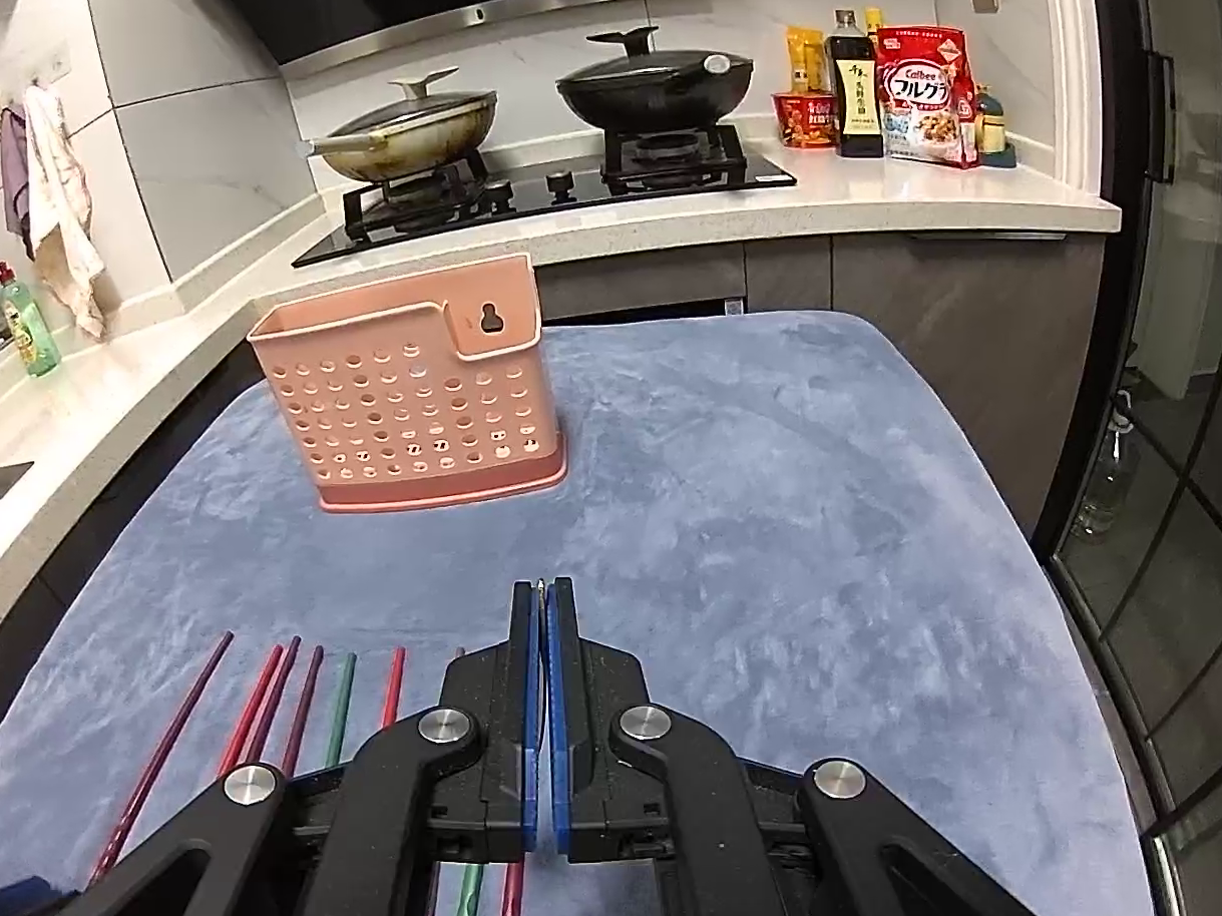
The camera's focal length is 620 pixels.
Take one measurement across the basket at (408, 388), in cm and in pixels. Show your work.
True size: about 15.9 cm
Edge pixels: (386, 281), (430, 506)
Size in the image = sqrt((430 - 386)^2 + (506 - 281)^2) = 229 px
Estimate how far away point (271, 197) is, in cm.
109.8
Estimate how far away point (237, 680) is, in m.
0.32
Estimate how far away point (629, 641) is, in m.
0.31
